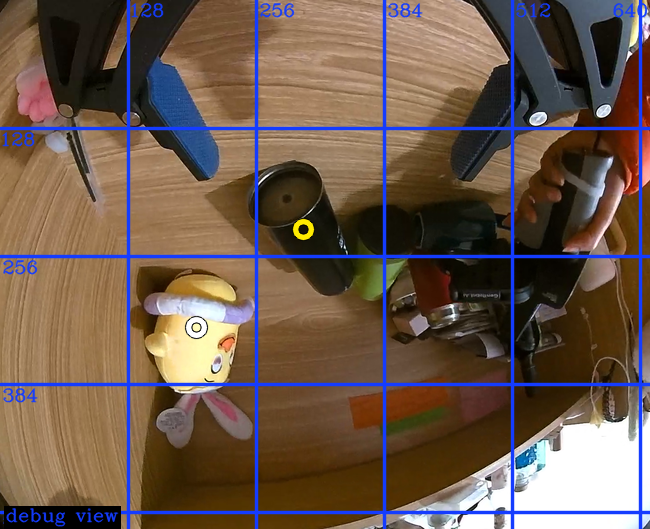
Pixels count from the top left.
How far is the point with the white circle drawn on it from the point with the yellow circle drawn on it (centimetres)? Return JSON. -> {"estimate_cm": 21.3}
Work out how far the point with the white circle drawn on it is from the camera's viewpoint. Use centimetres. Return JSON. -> {"estimate_cm": 31.7}
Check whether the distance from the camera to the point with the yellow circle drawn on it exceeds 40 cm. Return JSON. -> {"estimate": false}
